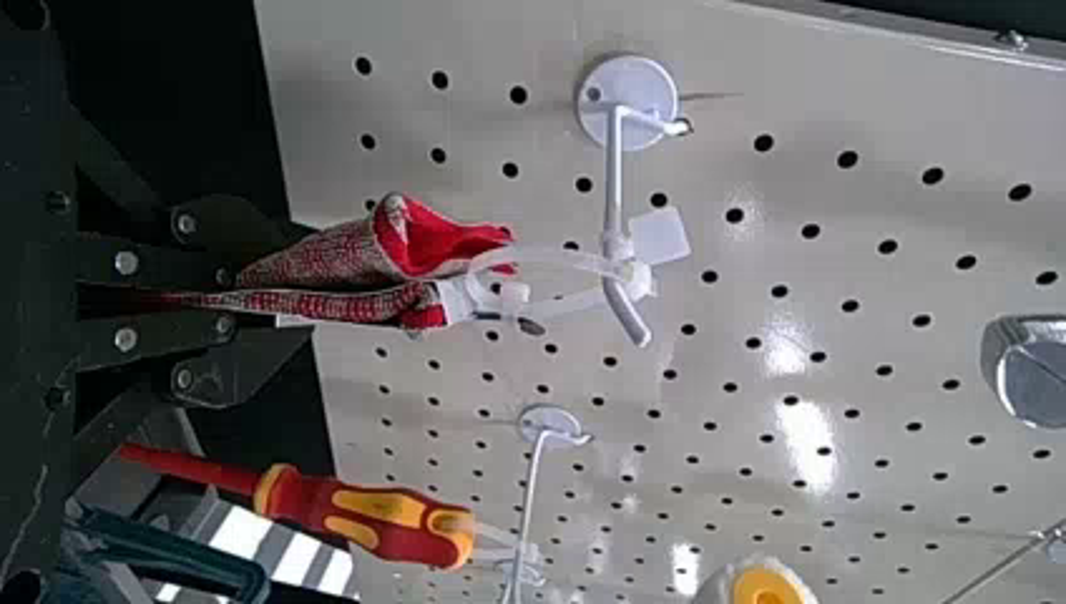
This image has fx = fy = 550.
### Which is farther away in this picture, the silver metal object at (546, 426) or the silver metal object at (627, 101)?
the silver metal object at (546, 426)

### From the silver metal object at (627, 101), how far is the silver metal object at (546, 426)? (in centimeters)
approx. 17.5 cm

